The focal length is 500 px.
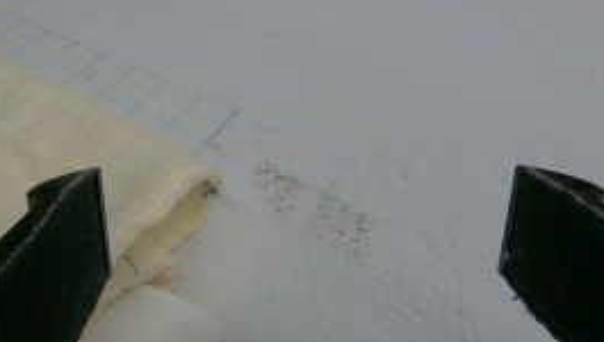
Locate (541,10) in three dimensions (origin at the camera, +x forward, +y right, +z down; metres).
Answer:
(0.306, 0.140, -0.095)

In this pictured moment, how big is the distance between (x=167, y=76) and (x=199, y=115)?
0.105ft

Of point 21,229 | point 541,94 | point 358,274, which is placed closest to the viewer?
point 21,229

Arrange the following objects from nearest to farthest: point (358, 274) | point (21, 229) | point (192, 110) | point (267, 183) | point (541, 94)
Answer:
point (21, 229)
point (358, 274)
point (267, 183)
point (192, 110)
point (541, 94)

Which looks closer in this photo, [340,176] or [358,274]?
[358,274]

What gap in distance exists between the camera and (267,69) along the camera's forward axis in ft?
0.792

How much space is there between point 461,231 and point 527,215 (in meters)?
0.095

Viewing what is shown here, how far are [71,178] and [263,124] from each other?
0.131m

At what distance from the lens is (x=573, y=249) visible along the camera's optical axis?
8.3cm

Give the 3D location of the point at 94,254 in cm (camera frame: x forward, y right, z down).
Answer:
(9.2, -4.0, 1.6)

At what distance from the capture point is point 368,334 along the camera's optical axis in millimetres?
154

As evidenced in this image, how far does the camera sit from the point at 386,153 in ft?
0.689

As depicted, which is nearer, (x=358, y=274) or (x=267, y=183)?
(x=358, y=274)

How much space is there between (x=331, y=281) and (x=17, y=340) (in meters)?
0.113

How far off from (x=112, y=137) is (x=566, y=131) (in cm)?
19.4

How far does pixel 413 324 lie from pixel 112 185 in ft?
0.353

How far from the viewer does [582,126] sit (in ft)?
0.771

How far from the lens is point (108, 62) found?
234mm

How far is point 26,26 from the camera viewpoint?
0.817 feet

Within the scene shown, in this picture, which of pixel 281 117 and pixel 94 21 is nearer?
pixel 281 117

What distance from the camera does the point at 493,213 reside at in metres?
0.193

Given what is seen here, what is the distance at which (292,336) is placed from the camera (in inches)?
5.93

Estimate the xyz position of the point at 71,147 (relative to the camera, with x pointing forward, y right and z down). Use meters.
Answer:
(0.174, -0.084, -0.009)
